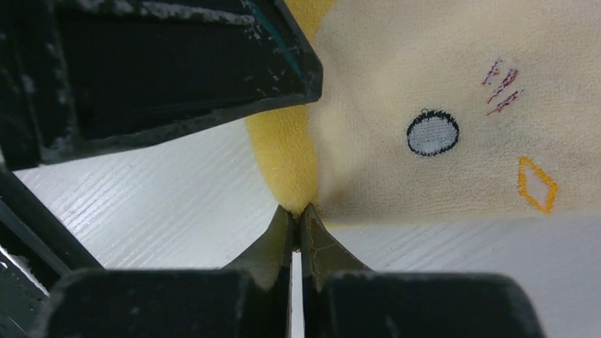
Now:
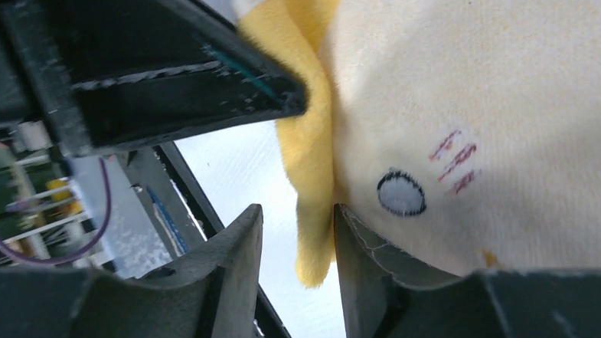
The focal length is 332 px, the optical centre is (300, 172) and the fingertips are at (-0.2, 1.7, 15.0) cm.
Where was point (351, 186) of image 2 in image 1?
[368, 141]
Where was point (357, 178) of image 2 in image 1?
[377, 131]
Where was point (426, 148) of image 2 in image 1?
[476, 77]
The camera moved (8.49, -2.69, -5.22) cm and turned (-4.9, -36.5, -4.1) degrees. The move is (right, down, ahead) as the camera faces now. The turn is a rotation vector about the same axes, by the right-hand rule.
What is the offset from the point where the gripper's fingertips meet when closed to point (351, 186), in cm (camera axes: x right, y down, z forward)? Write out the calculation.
Same point in image 1: (368, 141)
Lens distortion: small
Without the rotation = (368, 141) rotated by (4.9, 36.5, 4.1) degrees = (679, 107)
Disparity in x = 679 - 351 = 328 px
Pixels from centre = 679 - 300 = 379 px
Depth = (focal length · move right - pixels from centre · move ahead) / disparity = (332 · 8.49 - 379 · (-5.22)) / 328 = (2818.68 - (-1978.38)) / 328 = 4797.06 / 328 = 14.6 cm
Right of the camera = (x - centre x) · depth / focal length = (351 - 300) · 14.6 / 332 = 2.2 cm
Down from the camera = (y - centre y) · depth / focal length = (186 - 172) · 14.6 / 332 = 0.6 cm
From the fingertips = (right, down, depth) - fingertips = (2.2, 0.6, 14.6) - (-0.2, 1.7, 15.0) = (2.4, -1.1, -0.4) cm
Between the fingers? maybe
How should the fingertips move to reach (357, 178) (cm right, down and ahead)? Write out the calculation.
Same point in image 1: (377, 131)
Lens distortion: small
Without the rotation = (377, 131) rotated by (4.9, 36.5, 4.1) degrees = (702, 91)
Disparity in x = 702 - 357 = 345 px
Pixels from centre = 702 - 300 = 402 px
Depth = (focal length · move right - pixels from centre · move ahead) / disparity = (332 · 8.49 - 402 · (-5.22)) / 345 = (2818.68 - (-2098.44)) / 345 = 4917.12 / 345 = 14.3 cm
Right of the camera = (x - centre x) · depth / focal length = (357 - 300) · 14.3 / 332 = 2.5 cm
Down from the camera = (y - centre y) · depth / focal length = (178 - 172) · 14.3 / 332 = 0.3 cm
From the fingertips = (right, down, depth) - fingertips = (2.5, 0.3, 14.3) - (-0.2, 1.7, 15.0) = (2.7, -1.4, -0.7) cm
Between the fingers? maybe
